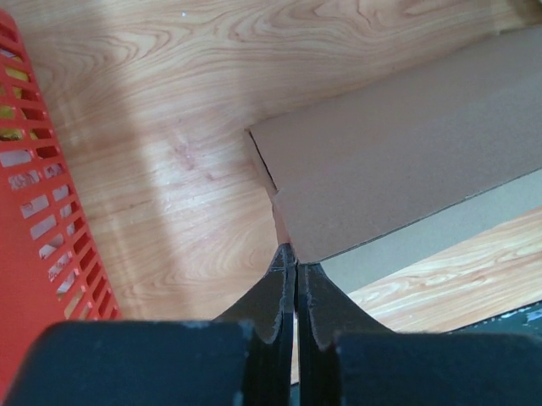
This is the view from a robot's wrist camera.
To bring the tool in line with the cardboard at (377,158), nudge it right.
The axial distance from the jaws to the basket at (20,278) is 15 mm.
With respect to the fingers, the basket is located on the left.
